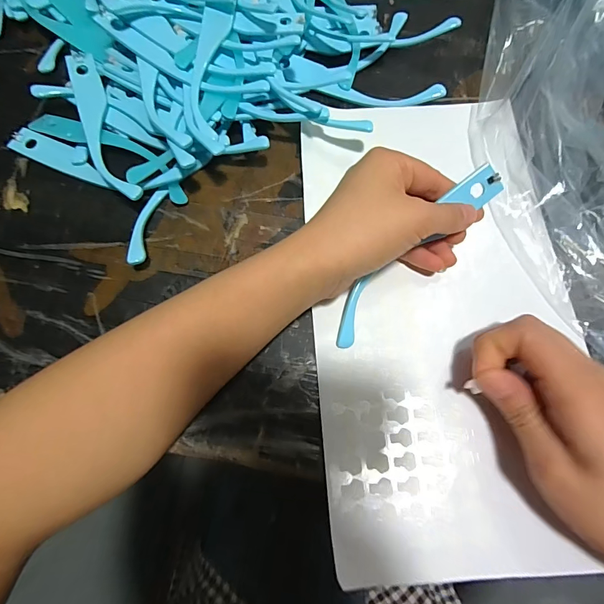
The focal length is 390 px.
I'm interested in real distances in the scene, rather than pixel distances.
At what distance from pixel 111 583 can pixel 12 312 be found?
96.9 cm

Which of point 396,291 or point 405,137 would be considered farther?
point 405,137

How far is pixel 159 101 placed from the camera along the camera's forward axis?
0.892 ft

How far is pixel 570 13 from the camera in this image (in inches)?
10.41

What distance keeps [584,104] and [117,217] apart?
1.133 feet

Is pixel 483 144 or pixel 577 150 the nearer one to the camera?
pixel 577 150

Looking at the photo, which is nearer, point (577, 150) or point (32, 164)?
point (577, 150)

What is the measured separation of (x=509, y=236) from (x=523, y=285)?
35 millimetres

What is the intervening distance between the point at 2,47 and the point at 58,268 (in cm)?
22.0

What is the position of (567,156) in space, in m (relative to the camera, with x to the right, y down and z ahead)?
(0.173, -0.096, 0.249)

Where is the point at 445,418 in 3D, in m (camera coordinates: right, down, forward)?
(0.083, 0.067, 0.231)

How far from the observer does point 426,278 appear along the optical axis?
258 millimetres

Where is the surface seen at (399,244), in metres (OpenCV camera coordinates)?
(0.050, -0.030, 0.200)

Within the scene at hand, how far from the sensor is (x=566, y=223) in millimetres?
255

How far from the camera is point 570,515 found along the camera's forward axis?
0.597 ft

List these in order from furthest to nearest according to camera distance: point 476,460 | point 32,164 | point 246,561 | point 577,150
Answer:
point 246,561 → point 32,164 → point 577,150 → point 476,460

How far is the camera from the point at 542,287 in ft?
0.839

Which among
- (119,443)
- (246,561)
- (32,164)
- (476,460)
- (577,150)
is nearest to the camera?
(119,443)

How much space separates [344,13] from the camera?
30.5 cm

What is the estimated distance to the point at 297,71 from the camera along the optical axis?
0.289 m

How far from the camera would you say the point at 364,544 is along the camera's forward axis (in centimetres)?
21.3

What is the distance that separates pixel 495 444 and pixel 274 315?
145mm

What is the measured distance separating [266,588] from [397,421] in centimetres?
19.4
